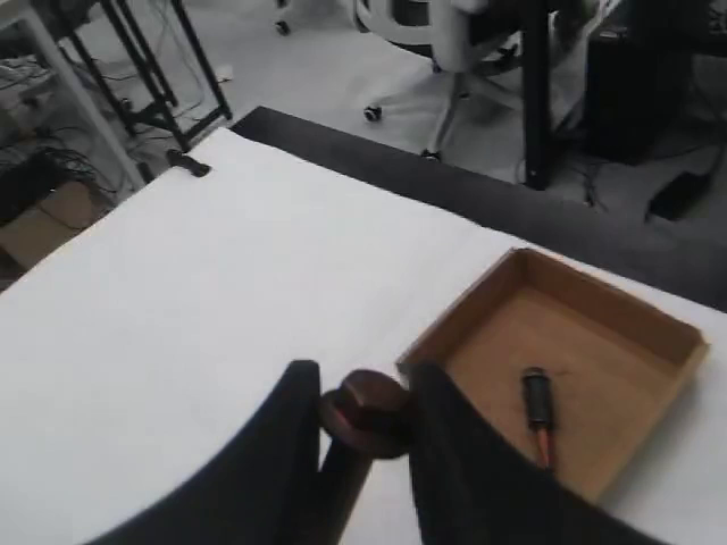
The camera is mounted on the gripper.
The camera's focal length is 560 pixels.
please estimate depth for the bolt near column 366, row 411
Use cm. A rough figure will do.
11 centimetres
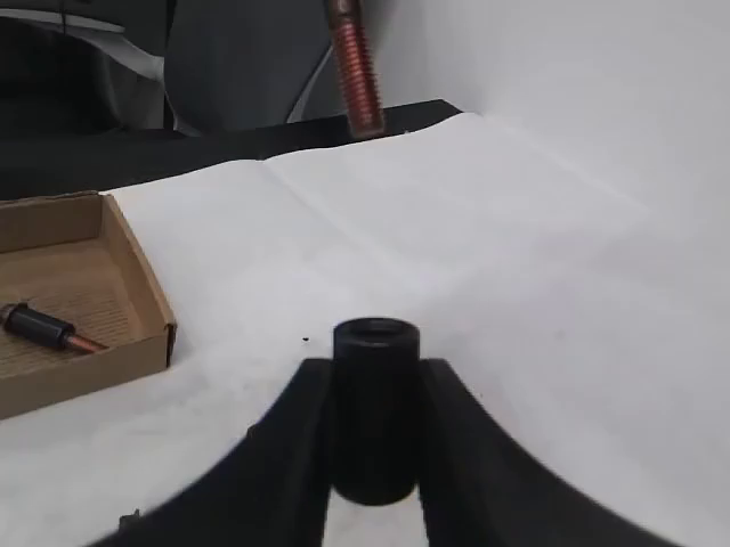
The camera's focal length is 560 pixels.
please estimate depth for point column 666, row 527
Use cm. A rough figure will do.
35 centimetres
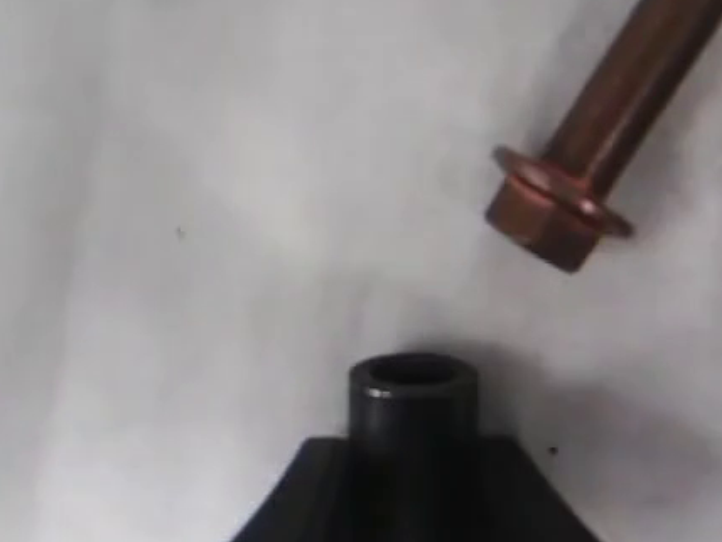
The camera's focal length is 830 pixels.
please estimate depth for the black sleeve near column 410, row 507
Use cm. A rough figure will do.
11 centimetres
